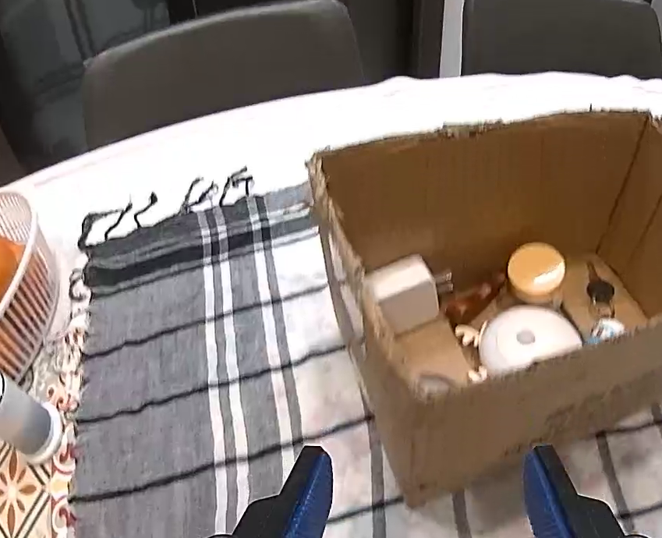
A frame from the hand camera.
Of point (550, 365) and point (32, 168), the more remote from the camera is point (32, 168).
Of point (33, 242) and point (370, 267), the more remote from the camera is point (33, 242).
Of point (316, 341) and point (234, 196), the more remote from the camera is point (234, 196).
